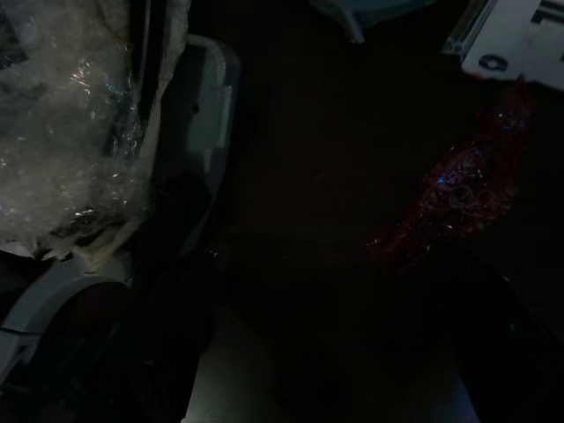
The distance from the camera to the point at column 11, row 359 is 0.107 meters.
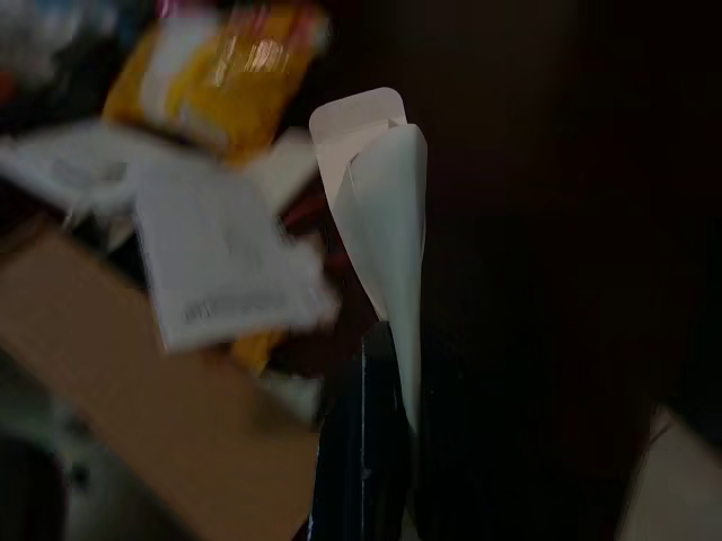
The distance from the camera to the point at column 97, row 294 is 0.159 meters.
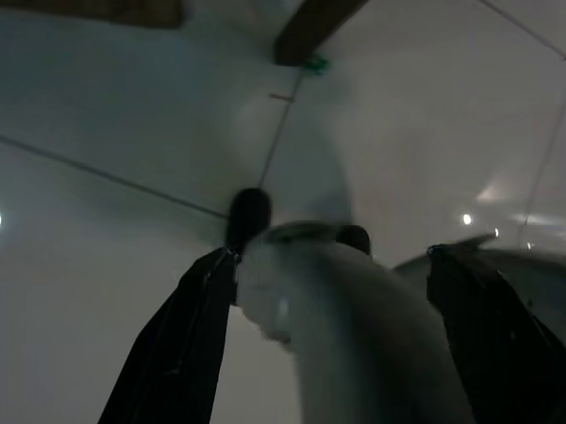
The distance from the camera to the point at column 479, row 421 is 0.080 meters.
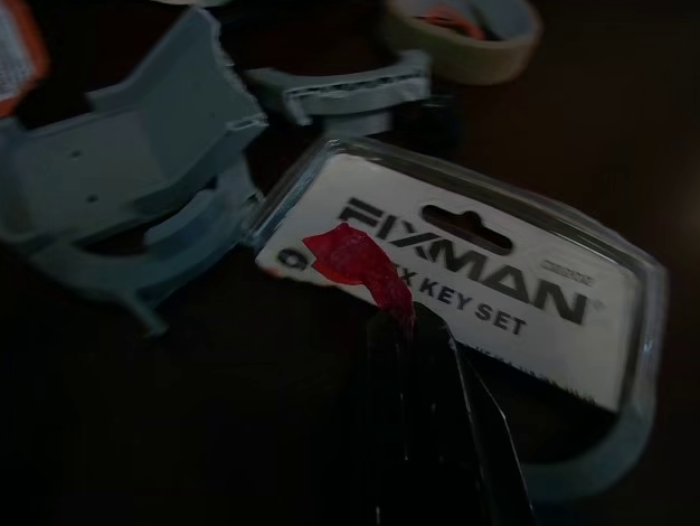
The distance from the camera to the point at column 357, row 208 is 0.134 meters.
